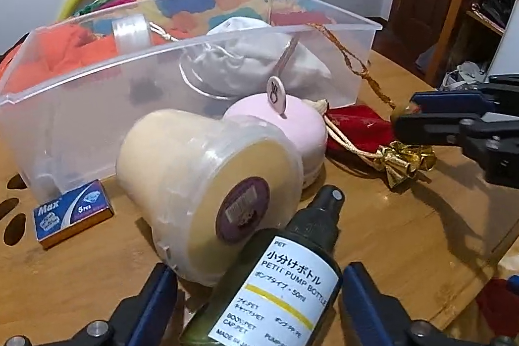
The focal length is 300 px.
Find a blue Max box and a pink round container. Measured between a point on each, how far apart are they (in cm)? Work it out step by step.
Blue Max box: pixel (72, 211), depth ≈ 14.8 cm
Pink round container: pixel (285, 117), depth ≈ 15.5 cm
Offset in the image plane ≈ 12.9 cm
Depth offset = 15.5 - 14.8 = 0.7 cm
Distance = √(offset in the image plane² + depth offset²) = √(12.9² + 0.7²) = 12.9 cm
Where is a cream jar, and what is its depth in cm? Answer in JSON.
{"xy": [210, 177], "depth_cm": 9.2}
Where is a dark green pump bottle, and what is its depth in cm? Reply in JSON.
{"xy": [271, 306], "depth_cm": 8.6}
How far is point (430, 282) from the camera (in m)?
0.138
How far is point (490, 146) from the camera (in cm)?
10.6
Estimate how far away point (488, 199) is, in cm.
18.2
